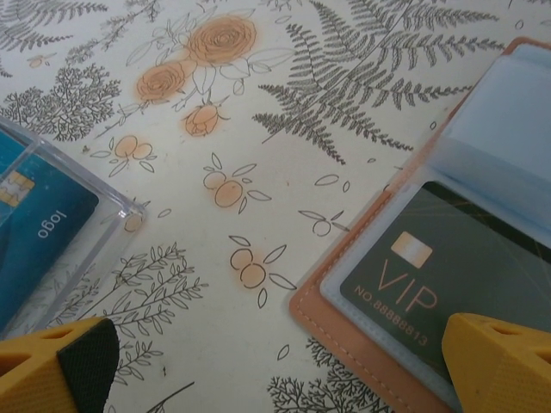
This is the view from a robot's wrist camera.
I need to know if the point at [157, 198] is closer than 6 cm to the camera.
No
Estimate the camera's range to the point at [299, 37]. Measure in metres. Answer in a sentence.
Looking through the camera, the point at [299, 37] is about 0.179 m away.
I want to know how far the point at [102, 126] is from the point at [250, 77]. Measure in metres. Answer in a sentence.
The straight-line distance between the point at [102, 126] and the point at [250, 77] is 0.080 m.
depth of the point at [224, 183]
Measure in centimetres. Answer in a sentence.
The range from the camera to the point at [224, 183] is 14.5 cm.
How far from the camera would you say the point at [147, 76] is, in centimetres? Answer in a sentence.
The camera sees the point at [147, 76] at a depth of 18.4 cm.
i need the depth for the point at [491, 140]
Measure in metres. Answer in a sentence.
Relative to the camera, the point at [491, 140] sits at a depth of 0.119 m.
